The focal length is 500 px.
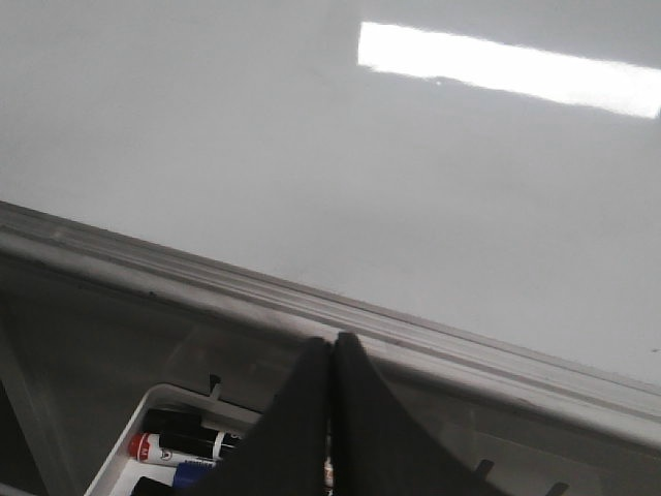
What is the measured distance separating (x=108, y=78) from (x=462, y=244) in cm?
16.9

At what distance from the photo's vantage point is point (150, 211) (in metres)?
0.213

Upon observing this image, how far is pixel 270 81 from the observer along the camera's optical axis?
0.703ft

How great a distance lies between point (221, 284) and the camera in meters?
0.208

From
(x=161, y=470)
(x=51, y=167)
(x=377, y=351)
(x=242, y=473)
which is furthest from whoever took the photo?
(x=161, y=470)

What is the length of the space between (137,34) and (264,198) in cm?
9.3

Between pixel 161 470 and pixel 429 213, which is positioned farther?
pixel 161 470

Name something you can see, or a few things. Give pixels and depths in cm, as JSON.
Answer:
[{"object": "whiteboard", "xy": [413, 207], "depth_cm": 20.4}, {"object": "white tray", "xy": [134, 434], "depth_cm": 28.4}]

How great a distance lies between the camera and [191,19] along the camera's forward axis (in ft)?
0.726

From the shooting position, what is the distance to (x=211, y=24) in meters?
0.220

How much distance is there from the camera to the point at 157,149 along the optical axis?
21.8 cm

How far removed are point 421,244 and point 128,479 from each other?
0.209 m

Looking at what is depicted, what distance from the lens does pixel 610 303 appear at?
19.4 cm

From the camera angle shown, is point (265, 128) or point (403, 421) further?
point (265, 128)

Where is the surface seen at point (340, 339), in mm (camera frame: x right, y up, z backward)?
(1, -23, -112)

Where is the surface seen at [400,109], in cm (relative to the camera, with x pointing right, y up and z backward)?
(2.7, 5.2, -20.6)

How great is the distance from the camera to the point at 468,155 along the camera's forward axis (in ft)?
0.663

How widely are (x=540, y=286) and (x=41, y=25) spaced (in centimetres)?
24.3
